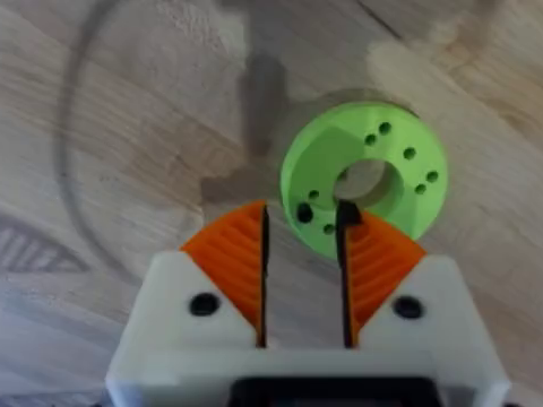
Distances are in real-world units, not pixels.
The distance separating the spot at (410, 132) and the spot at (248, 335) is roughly 12 cm.
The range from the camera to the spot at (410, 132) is 20 cm.
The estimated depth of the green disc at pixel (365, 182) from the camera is 23 cm.
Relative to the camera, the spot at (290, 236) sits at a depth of 24 cm.
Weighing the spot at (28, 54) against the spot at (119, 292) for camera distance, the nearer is the spot at (28, 54).
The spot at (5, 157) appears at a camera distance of 21 cm.
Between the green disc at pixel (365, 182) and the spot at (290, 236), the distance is 5 cm.
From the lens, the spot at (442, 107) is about 21 cm away.
